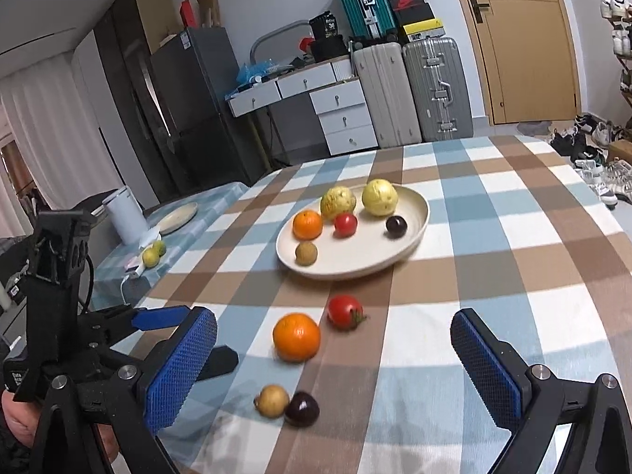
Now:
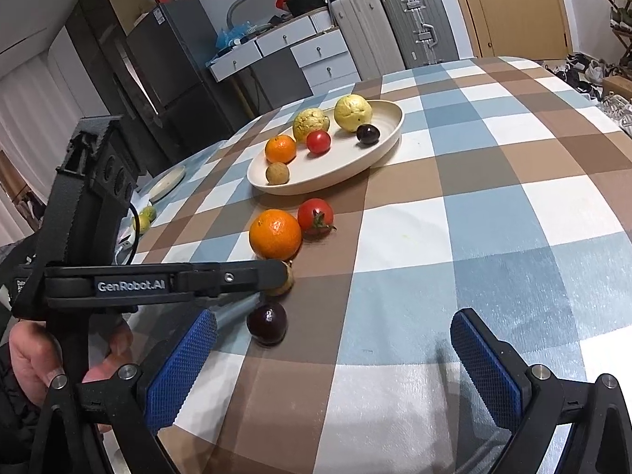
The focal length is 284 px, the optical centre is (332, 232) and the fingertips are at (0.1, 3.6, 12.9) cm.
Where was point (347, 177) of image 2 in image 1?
[375, 271]
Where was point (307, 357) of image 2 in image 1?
[338, 435]
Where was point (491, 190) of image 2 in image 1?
[500, 297]
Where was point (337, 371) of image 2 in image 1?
[365, 448]
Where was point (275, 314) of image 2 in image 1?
[307, 403]
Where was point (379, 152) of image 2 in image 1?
[406, 250]
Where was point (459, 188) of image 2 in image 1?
[474, 293]
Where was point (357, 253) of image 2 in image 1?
[383, 348]
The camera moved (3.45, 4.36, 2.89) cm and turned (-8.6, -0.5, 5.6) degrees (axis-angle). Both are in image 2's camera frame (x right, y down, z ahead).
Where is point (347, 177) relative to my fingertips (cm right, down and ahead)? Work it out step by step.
Match in image 1: (375, 271)
Lens distortion: small
Without the rotation = (375, 271) rotated by (8.6, 0.5, -5.6) degrees = (379, 224)
Parallax in y = 224 − 177 = 47 px
Pixels from centre = 224 − 232 = -8 px
Depth = (focal length × move down − pixels from centre × move ahead) ÷ parallax = (284 × 4.36 − (-8) × 2.89) ÷ 47 = (1238.24 − (-23.12)) ÷ 47 = 1261.36 ÷ 47 = 26.8 cm
Right of the camera = (x − centre x) × depth ÷ focal length = (347 − 332) × 26.8 ÷ 284 = 1.4 cm
Down from the camera = (y − centre y) × depth ÷ focal length = (177 − 232) × 26.8 ÷ 284 = -5.2 cm
From the fingertips = (right, down, depth) − fingertips = (1.4, -5.2, 26.8) − (0.1, 3.6, 12.9) = (1.3, -8.8, 13.9) cm
Would closing now pinch that exact spot? no
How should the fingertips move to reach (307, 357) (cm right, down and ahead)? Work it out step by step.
Match in image 1: (338, 435)
Lens distortion: too large to triangulate
Depth ≈ 15.7 cm
Right of the camera ≈ -1.5 cm
Down from the camera ≈ 7.4 cm
From the fingertips = (right, down, depth) − fingertips = (-1.5, 7.4, 15.7) − (0.1, 3.6, 12.9) = (-1.6, 3.8, 2.8) cm
Would closing now pinch that exact spot? no
